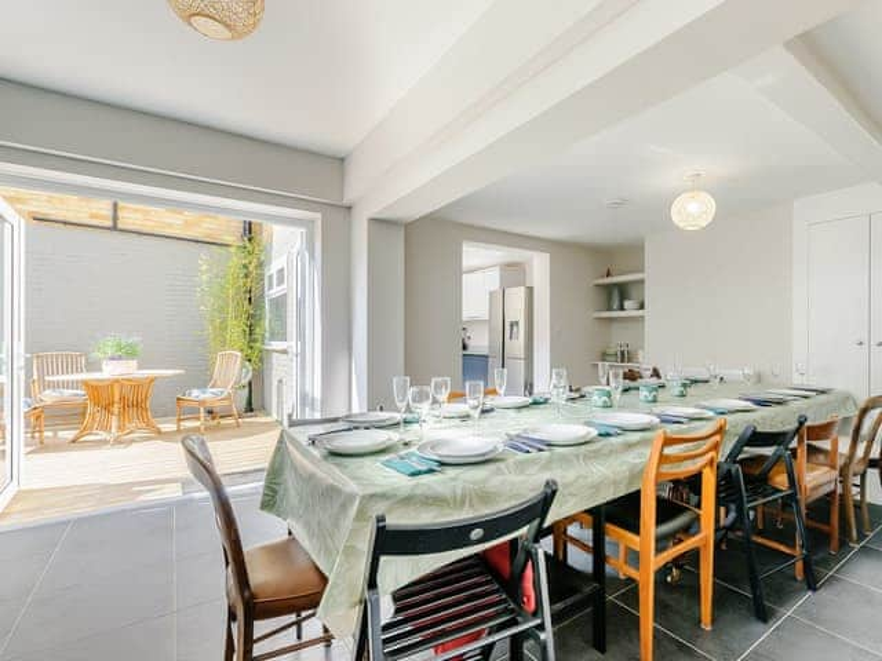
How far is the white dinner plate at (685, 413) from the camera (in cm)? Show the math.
Endpoints: (655, 409), (715, 415)
Actual span ≈ 29.0 cm
Apparent span = √((715 − 655)² + (415 − 409)²) = 60 px
Focal length ≈ 430 px
Distance from the camera = focal length × actual span / apparent span = 430 × 29.0 / 60 = 207.8 cm
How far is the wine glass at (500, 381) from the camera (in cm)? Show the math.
Endpoints: (500, 367), (500, 396)
Actual span ≈ 15.5 cm
Apparent span = 396 − 367 = 29 px
Distance from the camera = focal length × actual span / apparent span = 430 × 15.5 / 29 = 229.8 cm
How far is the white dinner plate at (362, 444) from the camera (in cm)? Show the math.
Endpoints: (316, 442), (398, 442)
Actual span ≈ 28.7 cm
Apparent span = 398 − 316 = 82 px
Distance from the camera = focal length × actual span / apparent span = 430 × 28.7 / 82 = 150.5 cm
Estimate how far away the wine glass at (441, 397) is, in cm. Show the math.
Endpoints: (440, 376), (440, 417)
Actual span ≈ 16.8 cm
Apparent span = 417 − 376 = 41 px
Distance from the camera = focal length × actual span / apparent span = 430 × 16.8 / 41 = 176.2 cm
